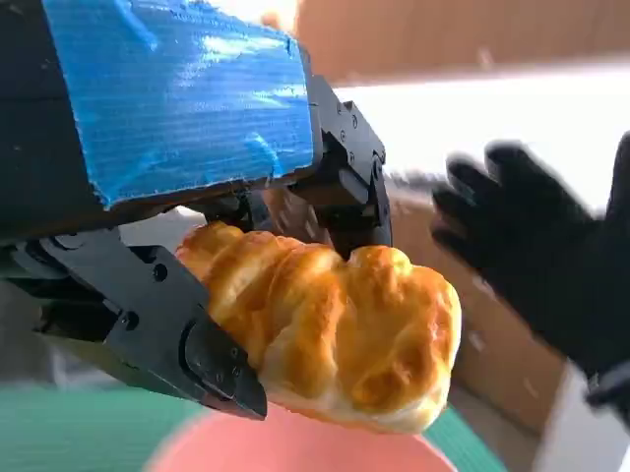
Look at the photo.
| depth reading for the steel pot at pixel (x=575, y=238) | no steel pot in this image |
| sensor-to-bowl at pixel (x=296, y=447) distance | 1.0 ft |
